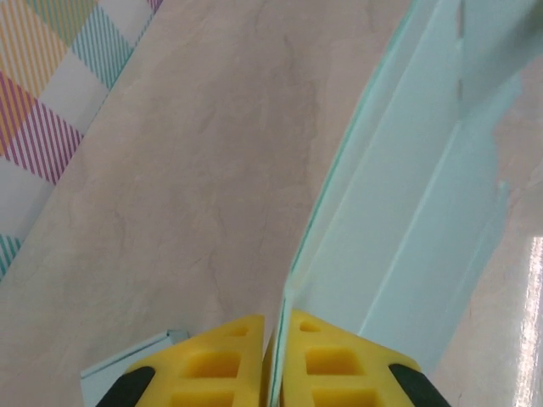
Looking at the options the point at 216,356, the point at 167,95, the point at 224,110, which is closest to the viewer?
the point at 216,356

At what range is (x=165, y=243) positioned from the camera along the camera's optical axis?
0.413 m

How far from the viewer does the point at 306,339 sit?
2.89 inches

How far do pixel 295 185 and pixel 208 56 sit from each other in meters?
0.262

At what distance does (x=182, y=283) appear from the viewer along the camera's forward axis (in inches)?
15.38

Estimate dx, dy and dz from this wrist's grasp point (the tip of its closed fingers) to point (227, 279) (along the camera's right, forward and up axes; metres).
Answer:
(-0.045, 0.289, -0.051)

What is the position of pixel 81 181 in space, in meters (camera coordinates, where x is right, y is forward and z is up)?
(-0.265, 0.471, 0.034)

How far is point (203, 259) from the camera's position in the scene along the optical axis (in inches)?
15.60

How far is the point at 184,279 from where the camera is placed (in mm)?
392

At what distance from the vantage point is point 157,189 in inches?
17.46

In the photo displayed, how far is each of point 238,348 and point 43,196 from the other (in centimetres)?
51.4

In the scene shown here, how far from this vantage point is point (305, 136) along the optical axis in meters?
0.429

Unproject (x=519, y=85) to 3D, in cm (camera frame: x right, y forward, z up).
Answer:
(29.4, 38.3, 13.9)

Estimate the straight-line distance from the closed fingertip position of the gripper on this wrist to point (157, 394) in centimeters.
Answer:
4.2

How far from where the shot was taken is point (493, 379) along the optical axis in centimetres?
30.2

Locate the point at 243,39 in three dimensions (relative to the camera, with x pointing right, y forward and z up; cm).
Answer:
(-3.5, 51.0, 25.5)

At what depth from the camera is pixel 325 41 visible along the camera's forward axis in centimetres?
47.9

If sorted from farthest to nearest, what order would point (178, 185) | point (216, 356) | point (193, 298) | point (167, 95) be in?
1. point (167, 95)
2. point (178, 185)
3. point (193, 298)
4. point (216, 356)

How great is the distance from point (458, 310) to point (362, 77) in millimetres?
307

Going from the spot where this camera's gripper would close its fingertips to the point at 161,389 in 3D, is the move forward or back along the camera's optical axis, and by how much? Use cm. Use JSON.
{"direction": "back", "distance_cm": 3.6}

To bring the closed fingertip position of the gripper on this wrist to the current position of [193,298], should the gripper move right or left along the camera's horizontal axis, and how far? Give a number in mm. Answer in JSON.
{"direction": "left", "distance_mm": 84}

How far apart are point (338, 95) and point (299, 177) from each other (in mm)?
129

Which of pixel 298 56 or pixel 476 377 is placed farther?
pixel 298 56

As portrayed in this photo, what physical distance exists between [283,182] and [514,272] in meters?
0.259

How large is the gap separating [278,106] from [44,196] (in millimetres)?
358

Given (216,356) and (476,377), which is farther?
(476,377)

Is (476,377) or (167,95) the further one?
(167,95)
